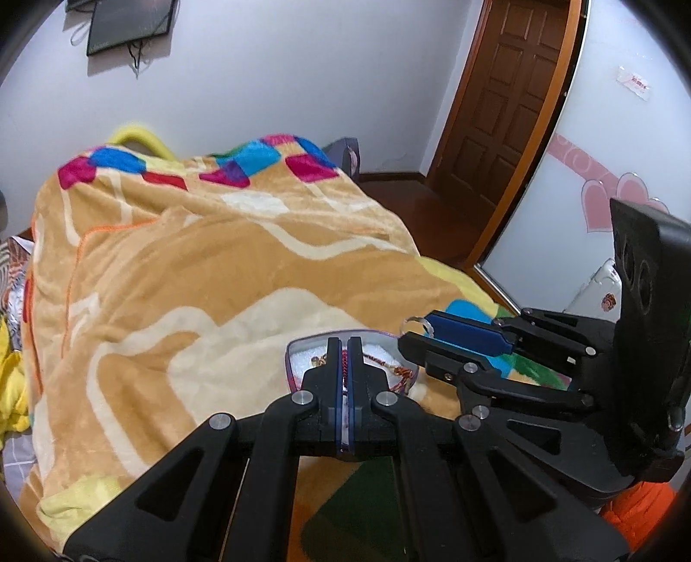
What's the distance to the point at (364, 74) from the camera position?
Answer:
Around 47.7 in
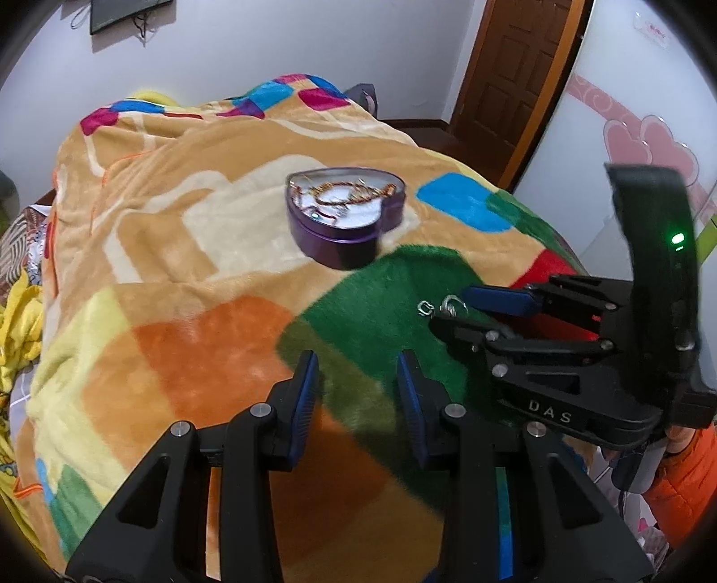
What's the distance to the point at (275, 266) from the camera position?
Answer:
Around 7.3 in
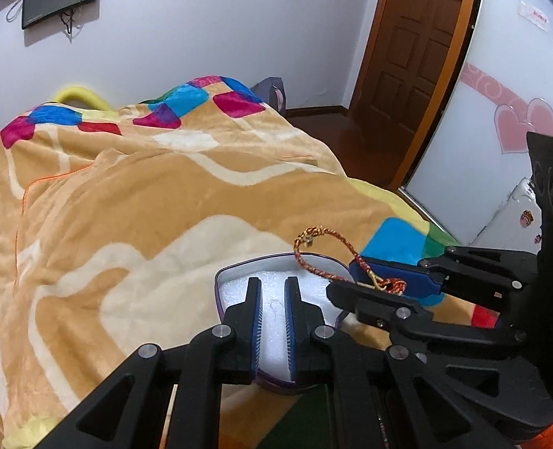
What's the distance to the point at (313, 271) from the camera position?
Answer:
Around 6.7 in
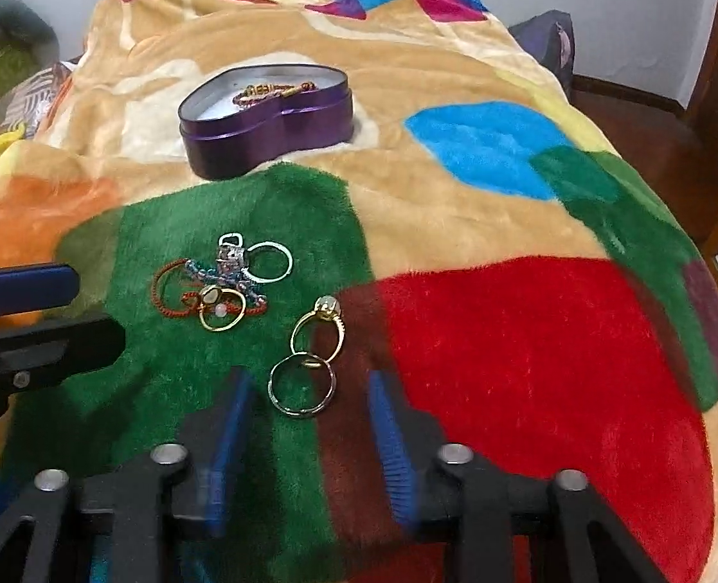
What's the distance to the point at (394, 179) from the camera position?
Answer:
Around 7.2 in
